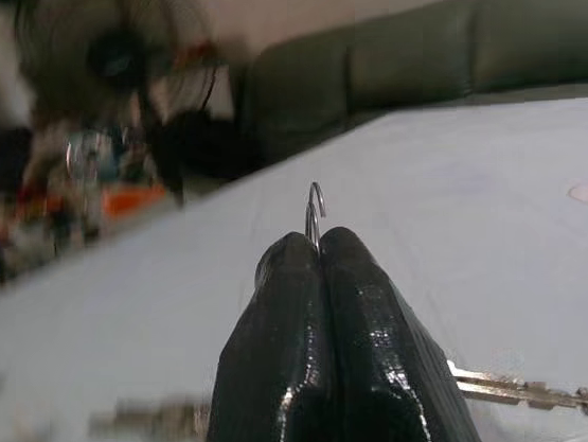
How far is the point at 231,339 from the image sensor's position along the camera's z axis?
68 millimetres

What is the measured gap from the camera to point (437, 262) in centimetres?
27.2

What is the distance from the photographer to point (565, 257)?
0.818 ft

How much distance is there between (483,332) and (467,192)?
19.8 cm

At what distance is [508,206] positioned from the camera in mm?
330

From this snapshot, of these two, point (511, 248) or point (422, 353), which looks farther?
point (511, 248)

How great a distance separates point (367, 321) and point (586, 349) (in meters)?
0.163

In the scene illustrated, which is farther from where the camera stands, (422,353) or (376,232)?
(376,232)

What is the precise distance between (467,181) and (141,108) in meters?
0.895

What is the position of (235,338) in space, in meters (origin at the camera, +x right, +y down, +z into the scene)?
(-0.009, 0.018, 0.067)

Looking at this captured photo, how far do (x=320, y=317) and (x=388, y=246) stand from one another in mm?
247

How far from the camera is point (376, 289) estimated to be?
0.227 ft

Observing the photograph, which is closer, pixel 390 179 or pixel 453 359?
pixel 453 359

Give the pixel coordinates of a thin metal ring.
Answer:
(313, 208)

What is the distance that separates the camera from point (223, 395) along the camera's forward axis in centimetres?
6.0

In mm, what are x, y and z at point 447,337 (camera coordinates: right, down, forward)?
(73, 55, 203)

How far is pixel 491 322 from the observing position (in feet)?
0.683

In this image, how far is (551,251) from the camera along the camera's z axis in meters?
0.257
